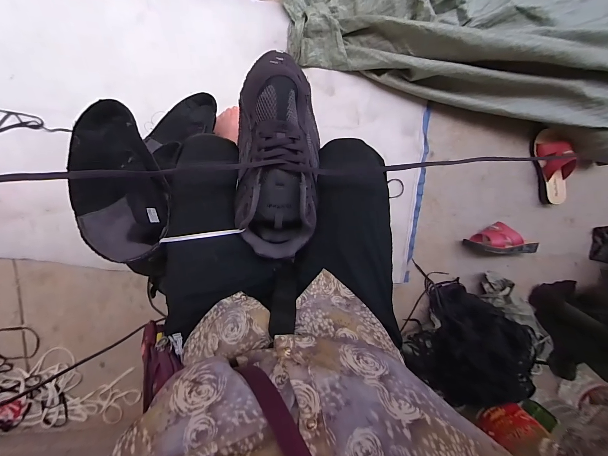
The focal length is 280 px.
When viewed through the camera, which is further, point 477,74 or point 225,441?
point 477,74

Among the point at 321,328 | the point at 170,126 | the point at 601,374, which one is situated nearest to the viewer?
the point at 321,328

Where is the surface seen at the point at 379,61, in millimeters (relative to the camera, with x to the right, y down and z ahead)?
(205, -452, 753)

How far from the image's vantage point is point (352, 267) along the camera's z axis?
39.8 cm

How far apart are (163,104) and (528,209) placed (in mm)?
1209

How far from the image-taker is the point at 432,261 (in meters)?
0.919

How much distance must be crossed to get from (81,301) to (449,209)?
115.7 centimetres

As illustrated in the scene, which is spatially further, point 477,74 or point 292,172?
point 477,74

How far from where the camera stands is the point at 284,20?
2.567 ft

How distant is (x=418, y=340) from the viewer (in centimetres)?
88.2

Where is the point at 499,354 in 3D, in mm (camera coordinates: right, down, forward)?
(573, 373, 815)

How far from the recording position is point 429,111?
0.847m

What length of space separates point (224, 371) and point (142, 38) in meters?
0.905

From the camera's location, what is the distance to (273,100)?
33.9cm

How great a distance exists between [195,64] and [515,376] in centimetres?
130.9

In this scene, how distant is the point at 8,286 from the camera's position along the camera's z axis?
30.96 inches

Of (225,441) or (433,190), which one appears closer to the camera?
(225,441)

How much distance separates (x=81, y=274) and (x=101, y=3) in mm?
734

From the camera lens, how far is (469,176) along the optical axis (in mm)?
882

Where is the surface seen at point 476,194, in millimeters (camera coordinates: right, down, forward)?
(558, -107, 897)

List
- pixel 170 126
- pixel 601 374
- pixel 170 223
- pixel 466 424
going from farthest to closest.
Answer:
pixel 601 374 > pixel 170 126 > pixel 170 223 > pixel 466 424

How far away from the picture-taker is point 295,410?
0.761ft

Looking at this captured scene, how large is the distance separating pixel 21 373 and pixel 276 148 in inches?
41.05
